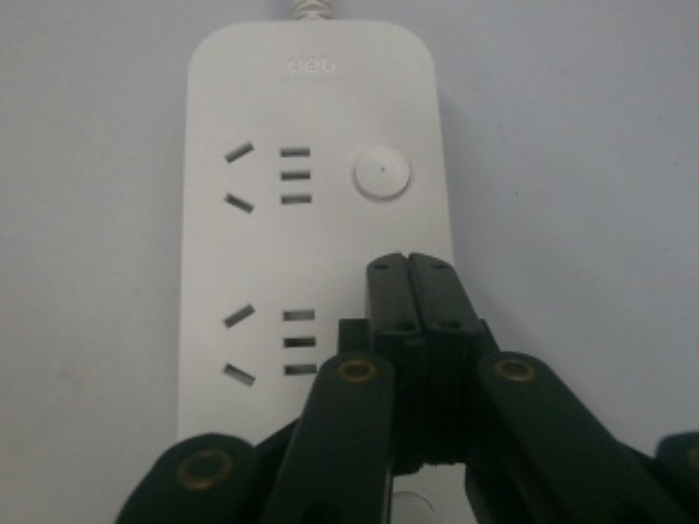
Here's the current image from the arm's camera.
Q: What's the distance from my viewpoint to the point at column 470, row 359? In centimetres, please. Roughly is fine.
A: 7 cm
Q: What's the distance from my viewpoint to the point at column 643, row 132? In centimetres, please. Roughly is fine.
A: 16 cm
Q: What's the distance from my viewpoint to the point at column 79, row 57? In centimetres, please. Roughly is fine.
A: 16 cm
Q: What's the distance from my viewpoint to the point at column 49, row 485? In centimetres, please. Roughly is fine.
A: 13 cm
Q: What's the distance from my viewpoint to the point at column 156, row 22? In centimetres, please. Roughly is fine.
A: 17 cm
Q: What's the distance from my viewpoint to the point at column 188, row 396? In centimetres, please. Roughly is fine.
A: 11 cm
